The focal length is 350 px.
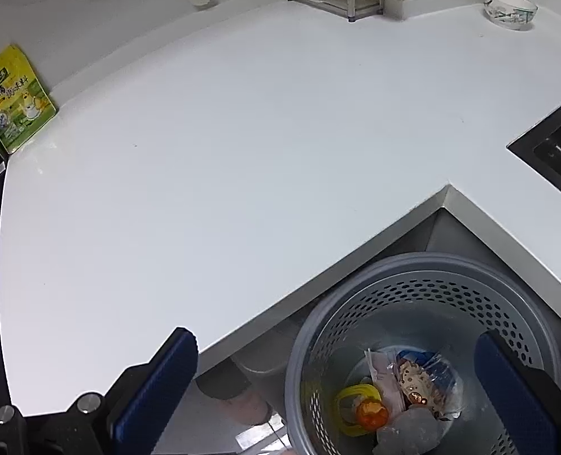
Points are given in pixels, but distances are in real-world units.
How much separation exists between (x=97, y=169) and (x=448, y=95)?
451mm

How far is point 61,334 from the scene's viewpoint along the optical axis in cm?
27.1

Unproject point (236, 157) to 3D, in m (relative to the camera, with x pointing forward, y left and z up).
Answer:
(0.356, 0.047, 0.073)

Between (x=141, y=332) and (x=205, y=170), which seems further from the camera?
(x=205, y=170)

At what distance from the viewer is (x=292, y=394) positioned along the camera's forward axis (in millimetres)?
275

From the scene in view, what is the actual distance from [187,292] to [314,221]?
0.122 metres

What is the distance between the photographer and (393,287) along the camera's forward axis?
13.93 inches

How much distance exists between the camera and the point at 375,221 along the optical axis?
0.281 meters

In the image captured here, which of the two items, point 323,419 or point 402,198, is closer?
point 402,198

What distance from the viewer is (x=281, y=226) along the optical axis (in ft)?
0.965

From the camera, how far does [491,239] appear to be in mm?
274

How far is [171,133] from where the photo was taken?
404mm

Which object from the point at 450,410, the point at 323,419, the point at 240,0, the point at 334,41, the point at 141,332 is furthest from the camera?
the point at 240,0

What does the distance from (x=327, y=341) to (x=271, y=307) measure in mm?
117

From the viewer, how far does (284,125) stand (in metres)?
0.373

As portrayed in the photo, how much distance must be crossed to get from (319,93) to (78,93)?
48.5 cm

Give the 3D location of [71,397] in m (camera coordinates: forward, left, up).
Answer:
(0.233, 0.187, -0.141)
